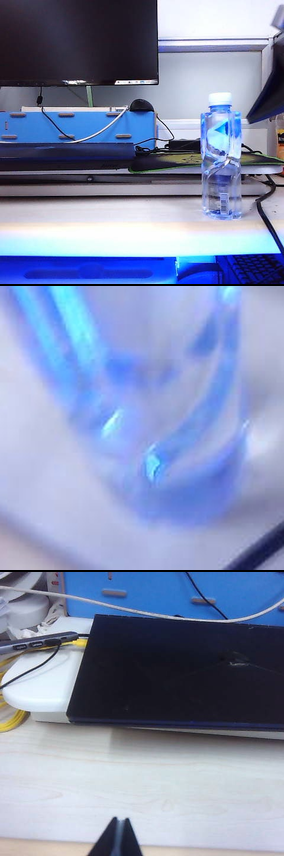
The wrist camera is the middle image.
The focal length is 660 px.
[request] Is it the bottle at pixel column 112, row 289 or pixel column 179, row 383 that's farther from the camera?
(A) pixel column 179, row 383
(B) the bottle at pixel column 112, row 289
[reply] A
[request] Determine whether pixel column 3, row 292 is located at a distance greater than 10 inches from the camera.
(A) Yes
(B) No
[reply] B
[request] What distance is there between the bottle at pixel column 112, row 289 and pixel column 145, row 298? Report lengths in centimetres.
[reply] 0.7 centimetres
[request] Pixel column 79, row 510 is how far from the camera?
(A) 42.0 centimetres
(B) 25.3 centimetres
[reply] B
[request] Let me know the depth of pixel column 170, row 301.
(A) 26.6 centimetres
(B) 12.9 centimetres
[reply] B
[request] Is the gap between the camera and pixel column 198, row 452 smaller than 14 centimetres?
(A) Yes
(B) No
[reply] B
